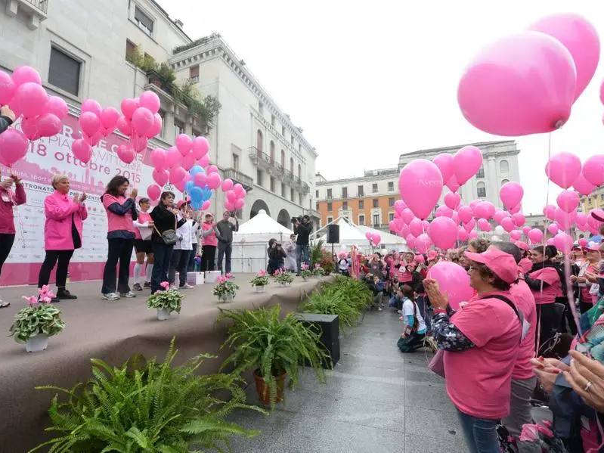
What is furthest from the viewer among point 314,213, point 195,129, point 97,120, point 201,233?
point 314,213

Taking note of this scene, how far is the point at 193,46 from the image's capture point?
64.7ft

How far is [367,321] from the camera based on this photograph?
765 cm

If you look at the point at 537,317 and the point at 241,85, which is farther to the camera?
the point at 241,85

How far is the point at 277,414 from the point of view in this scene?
2940 mm

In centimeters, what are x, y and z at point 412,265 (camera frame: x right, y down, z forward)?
(242, 86, 644)

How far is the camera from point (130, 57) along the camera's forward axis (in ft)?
47.5

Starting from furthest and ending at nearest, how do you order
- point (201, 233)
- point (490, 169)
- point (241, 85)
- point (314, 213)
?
point (490, 169)
point (314, 213)
point (241, 85)
point (201, 233)

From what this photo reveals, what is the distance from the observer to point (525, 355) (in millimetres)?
2467

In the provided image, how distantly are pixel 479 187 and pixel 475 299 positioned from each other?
4951 centimetres

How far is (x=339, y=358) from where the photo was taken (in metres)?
4.55

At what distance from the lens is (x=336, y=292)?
695cm

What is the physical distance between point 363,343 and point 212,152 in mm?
16755

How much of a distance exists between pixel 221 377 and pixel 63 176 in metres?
3.48

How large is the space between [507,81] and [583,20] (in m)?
1.33

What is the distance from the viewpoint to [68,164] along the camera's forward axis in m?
7.14

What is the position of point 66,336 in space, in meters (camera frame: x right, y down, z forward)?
(-1.76, 0.82, 2.20)

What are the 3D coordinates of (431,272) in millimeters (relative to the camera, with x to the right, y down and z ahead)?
(1561, 558, 3545)

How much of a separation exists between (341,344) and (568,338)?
11.5 feet

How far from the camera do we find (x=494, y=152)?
42.9m

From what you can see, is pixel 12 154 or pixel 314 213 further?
pixel 314 213

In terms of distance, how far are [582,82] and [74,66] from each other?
15.0m

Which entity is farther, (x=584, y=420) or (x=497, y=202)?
(x=497, y=202)
